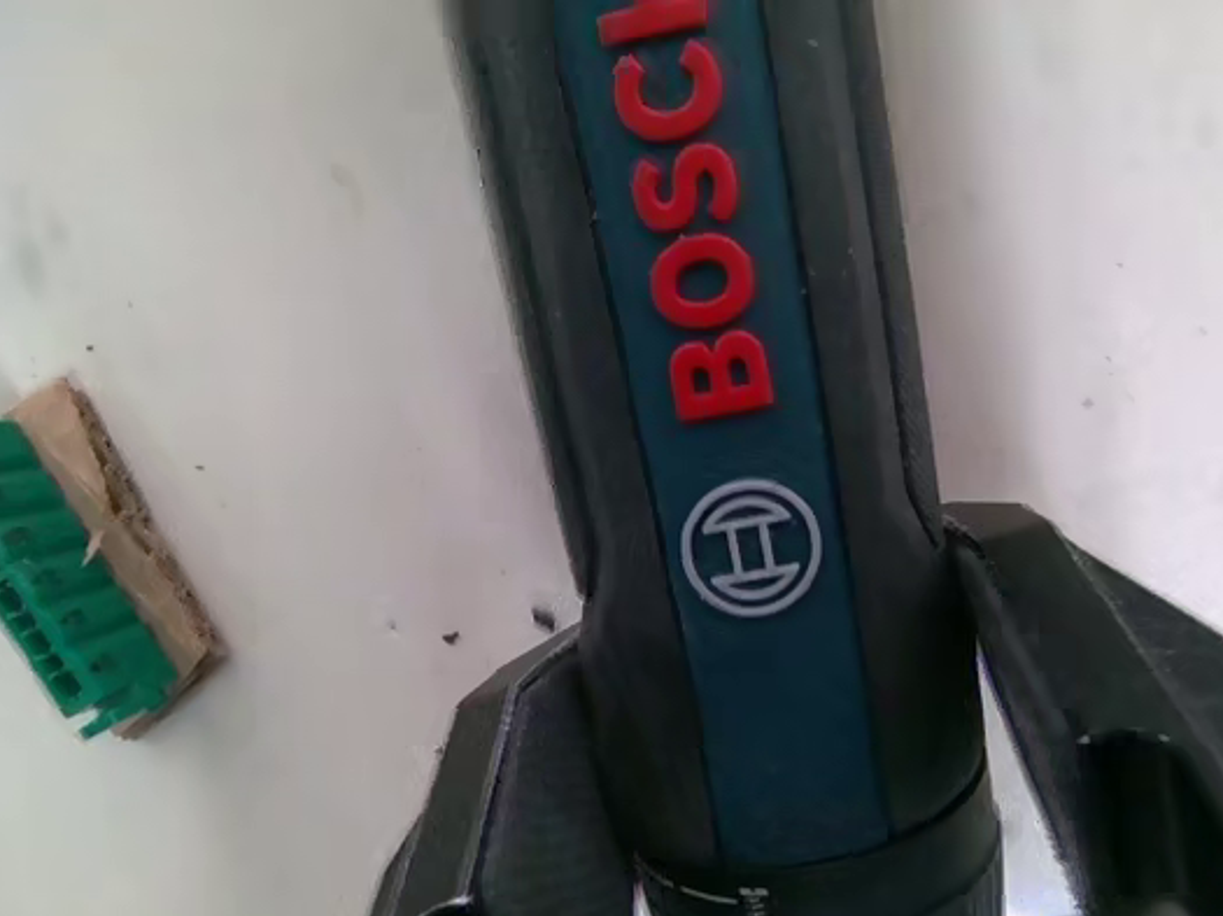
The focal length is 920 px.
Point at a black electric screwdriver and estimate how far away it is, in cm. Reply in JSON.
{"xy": [690, 173], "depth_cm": 6.7}
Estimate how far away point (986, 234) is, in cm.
9.9
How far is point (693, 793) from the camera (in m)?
0.082
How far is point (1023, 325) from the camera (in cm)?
10.1
